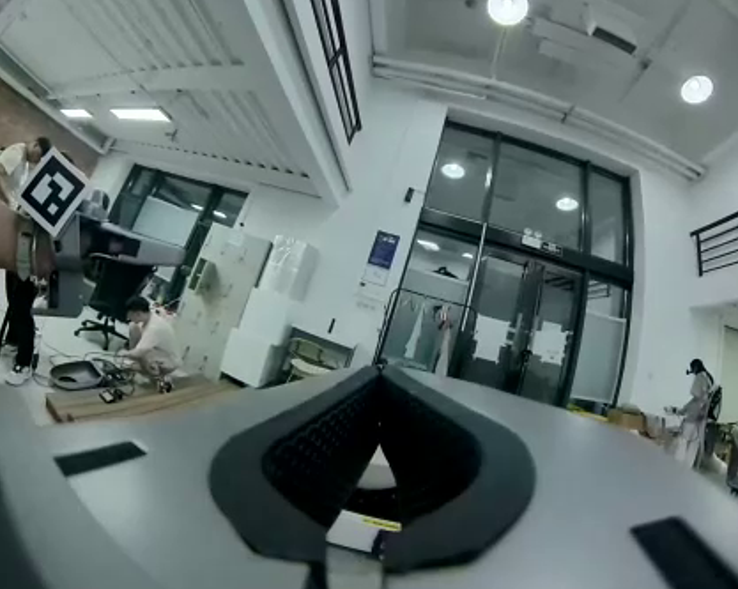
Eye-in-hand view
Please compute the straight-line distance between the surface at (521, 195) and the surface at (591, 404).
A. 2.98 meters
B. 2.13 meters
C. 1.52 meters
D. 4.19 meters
A
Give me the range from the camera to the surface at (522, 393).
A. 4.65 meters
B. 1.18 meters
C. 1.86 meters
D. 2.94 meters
D
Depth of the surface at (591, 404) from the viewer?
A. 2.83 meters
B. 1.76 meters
A
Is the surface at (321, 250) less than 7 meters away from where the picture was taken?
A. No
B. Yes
B
